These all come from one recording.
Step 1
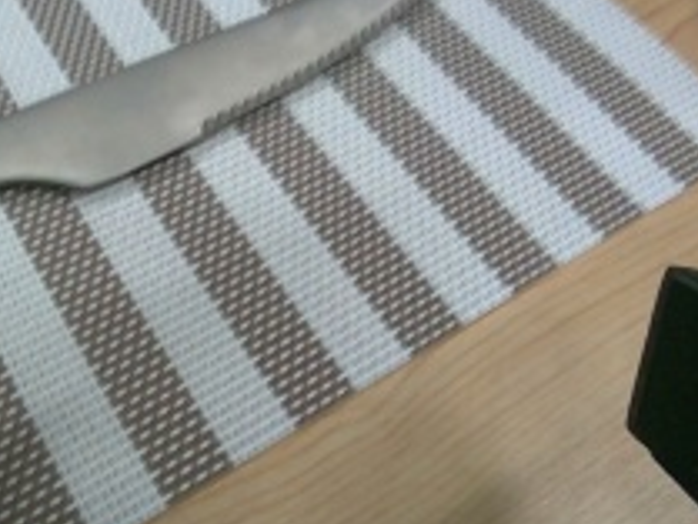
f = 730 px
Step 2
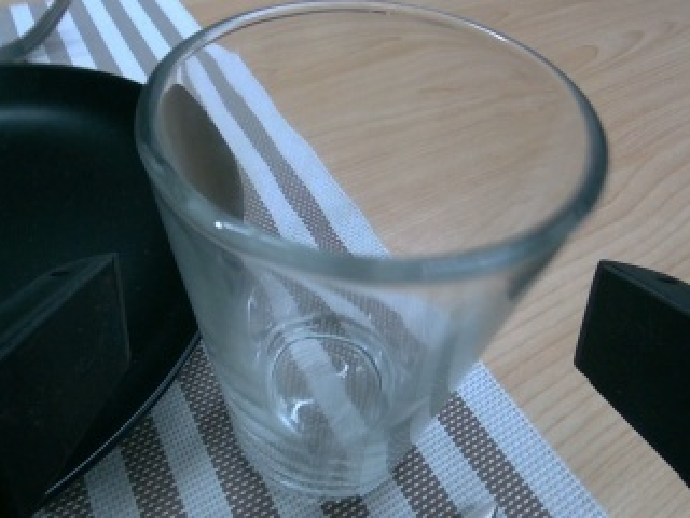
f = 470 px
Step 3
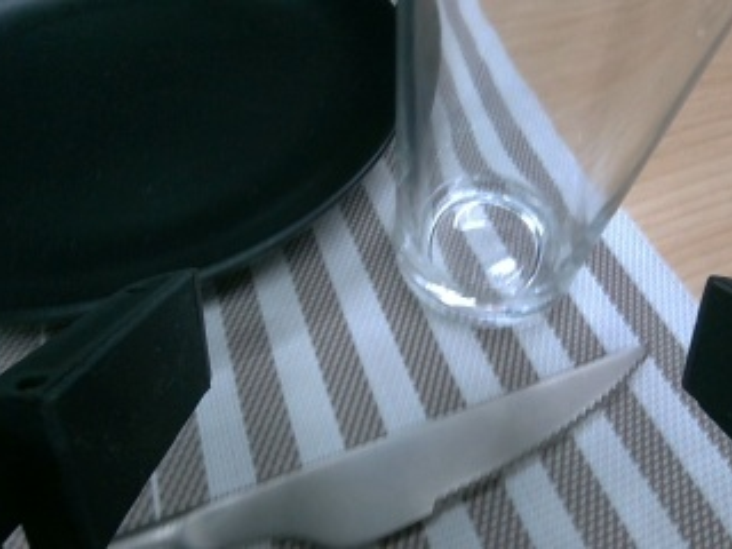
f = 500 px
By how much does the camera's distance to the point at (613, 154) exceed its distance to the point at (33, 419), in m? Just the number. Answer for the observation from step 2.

0.188

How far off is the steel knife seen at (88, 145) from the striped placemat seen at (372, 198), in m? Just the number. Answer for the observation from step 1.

0.052

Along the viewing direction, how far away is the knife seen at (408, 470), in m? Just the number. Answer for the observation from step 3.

0.118

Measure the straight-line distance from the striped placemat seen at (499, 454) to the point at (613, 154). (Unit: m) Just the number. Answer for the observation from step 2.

0.175

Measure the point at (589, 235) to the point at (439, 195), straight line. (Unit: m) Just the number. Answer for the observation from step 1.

0.028

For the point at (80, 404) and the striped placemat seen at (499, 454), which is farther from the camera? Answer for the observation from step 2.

striped placemat seen at (499, 454)

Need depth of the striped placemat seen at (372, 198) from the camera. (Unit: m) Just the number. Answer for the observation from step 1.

0.134

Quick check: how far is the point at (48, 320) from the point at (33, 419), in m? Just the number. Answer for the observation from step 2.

0.013

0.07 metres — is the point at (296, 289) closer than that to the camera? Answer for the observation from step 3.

no

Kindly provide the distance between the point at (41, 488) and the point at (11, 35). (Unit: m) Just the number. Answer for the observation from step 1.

0.089

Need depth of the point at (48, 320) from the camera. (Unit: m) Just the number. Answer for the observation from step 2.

0.062

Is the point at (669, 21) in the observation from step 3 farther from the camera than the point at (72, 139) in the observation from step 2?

no

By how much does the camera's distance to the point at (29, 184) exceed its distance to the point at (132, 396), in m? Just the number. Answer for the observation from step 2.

0.065

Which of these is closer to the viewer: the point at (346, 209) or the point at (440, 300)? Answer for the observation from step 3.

point at (440, 300)

